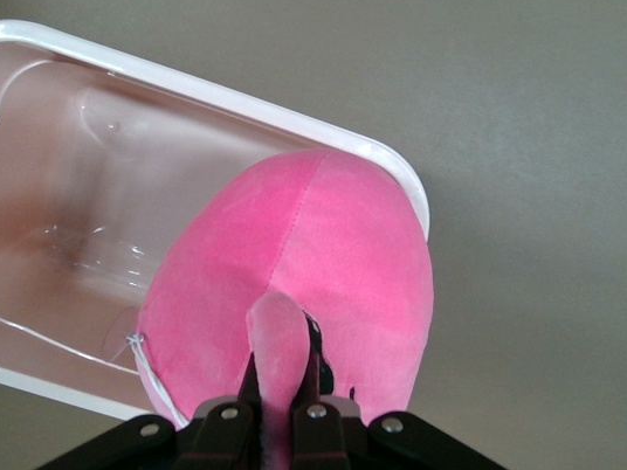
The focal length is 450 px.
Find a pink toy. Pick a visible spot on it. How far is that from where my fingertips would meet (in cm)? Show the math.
Where the fingertips would meet: pixel (284, 375), depth ≈ 16.4 cm
Pink toy: pixel (315, 233), depth ≈ 19.7 cm
Ahead = object depth − fingertip depth = 19.7 − 16.4 = 3.3 cm
Right of the fingertips ≈ 1.1 cm
Down from the fingertips ≈ -5.0 cm
Straight-line distance = √(ahead² + right² + down²) = √(3.3² + 1.1² + (-5.0)²) = 6.1 cm
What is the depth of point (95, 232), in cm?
43.6
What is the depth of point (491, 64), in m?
0.423
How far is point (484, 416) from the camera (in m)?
0.486
